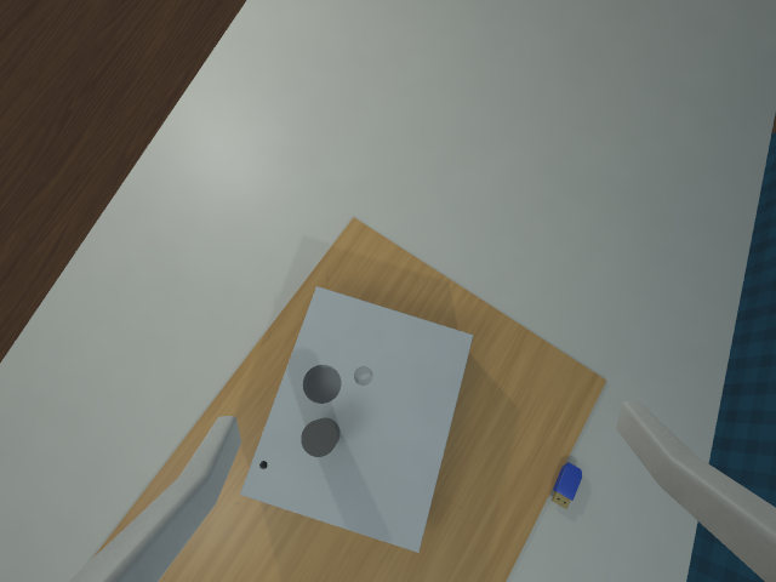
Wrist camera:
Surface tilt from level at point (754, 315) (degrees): 90
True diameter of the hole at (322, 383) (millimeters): 31
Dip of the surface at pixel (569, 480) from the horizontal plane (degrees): 1
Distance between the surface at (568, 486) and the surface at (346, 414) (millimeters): 212
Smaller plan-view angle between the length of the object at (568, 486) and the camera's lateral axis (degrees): 60
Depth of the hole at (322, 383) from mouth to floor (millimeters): 29
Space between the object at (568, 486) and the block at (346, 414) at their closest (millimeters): 113
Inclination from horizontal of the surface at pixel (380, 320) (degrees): 0
